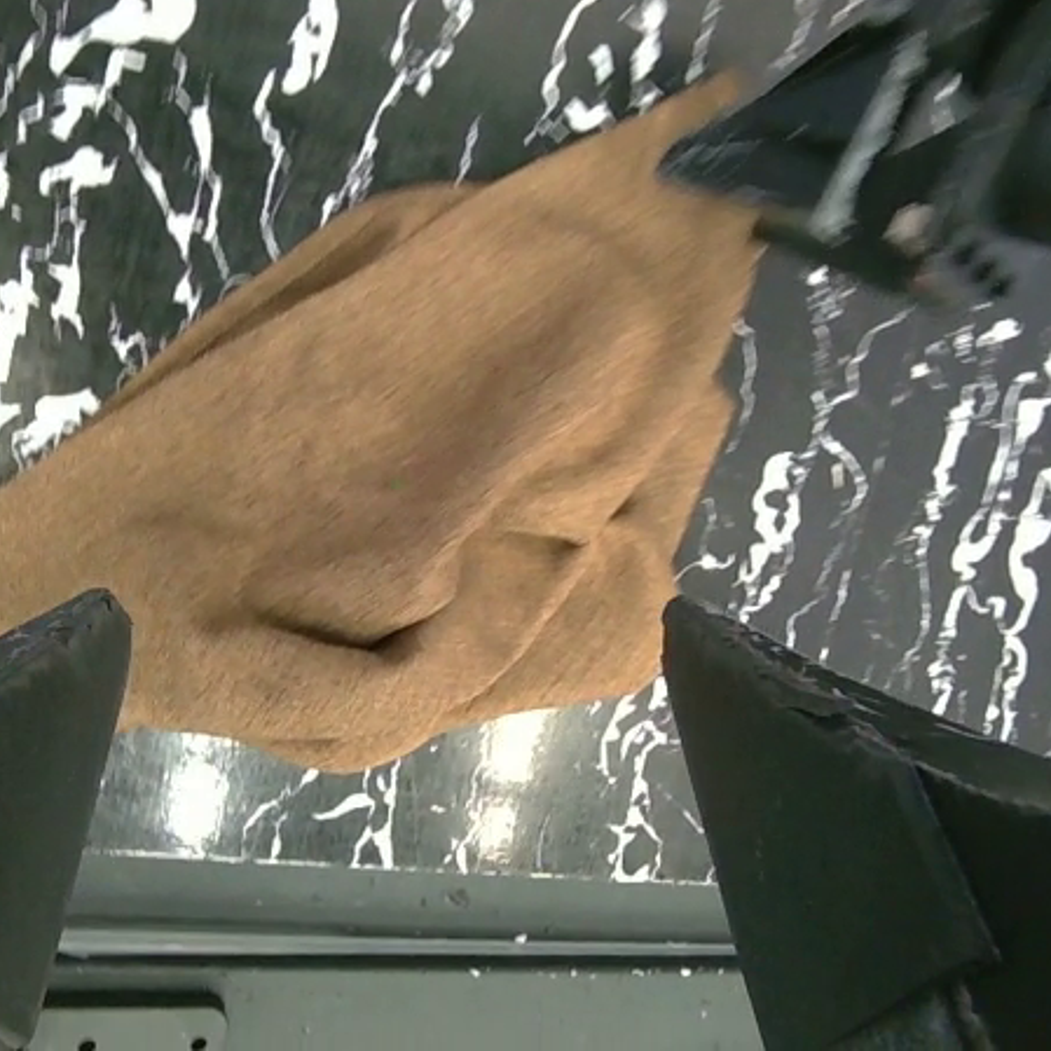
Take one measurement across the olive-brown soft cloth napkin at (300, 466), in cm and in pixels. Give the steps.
Actual size ≈ 17.2 cm
Opposite edges: (242, 286), (395, 755)
Size in pixels = √((395 - 242)² + (755 - 286)²) = 493 px
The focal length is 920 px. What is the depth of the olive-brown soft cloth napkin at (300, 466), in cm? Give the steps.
Depth = focal length × actual size / size in pixels = 920 × 17.2 / 493 = 32.1 cm
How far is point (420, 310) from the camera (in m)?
0.32
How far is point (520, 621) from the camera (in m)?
0.33
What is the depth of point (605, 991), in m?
0.41
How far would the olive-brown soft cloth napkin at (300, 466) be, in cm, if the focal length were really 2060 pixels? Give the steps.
Depth = focal length × actual size / size in pixels = 2060 × 17.2 / 493 = 71.9 cm
